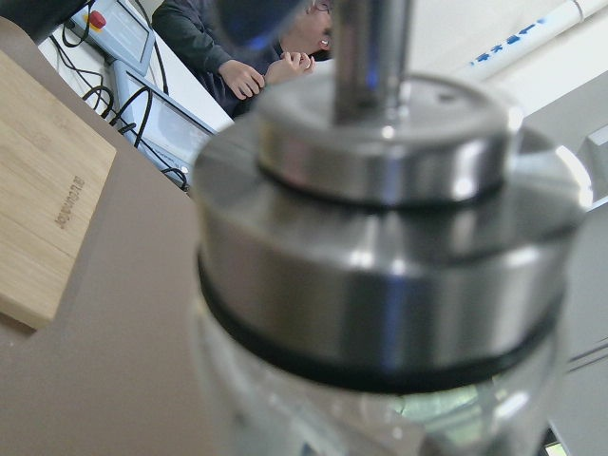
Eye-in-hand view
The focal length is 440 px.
Distance from camera: which is greater, point column 178, row 115 or point column 258, row 218?
(A) point column 178, row 115 (B) point column 258, row 218

(A) point column 178, row 115

Distance from camera: which is greater, point column 285, row 283 or point column 156, row 103?
(A) point column 285, row 283 (B) point column 156, row 103

(B) point column 156, row 103

Distance from camera: which is greater, point column 15, row 52 or point column 203, row 63?
(A) point column 203, row 63 (B) point column 15, row 52

(A) point column 203, row 63

Where along the depth axis is point column 419, row 273, counting from the camera?
(A) 240 mm (B) 523 mm (C) 1136 mm

(A) 240 mm

